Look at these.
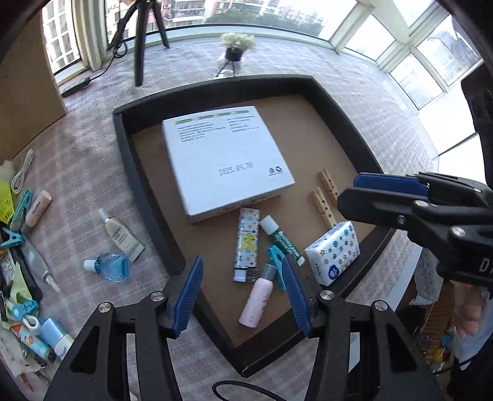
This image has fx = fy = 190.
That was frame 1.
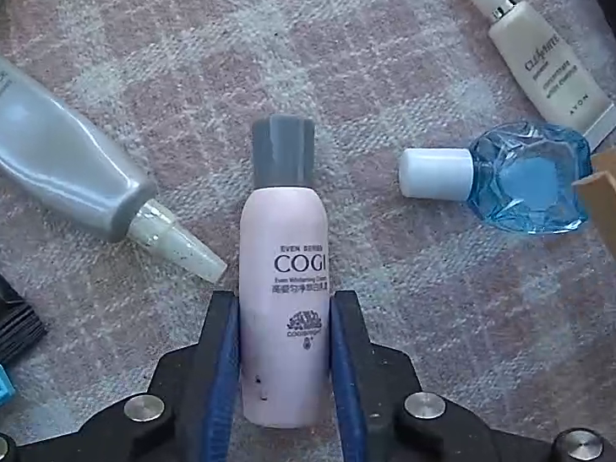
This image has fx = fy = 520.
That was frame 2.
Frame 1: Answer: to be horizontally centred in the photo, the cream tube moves right.
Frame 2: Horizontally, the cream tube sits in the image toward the right.
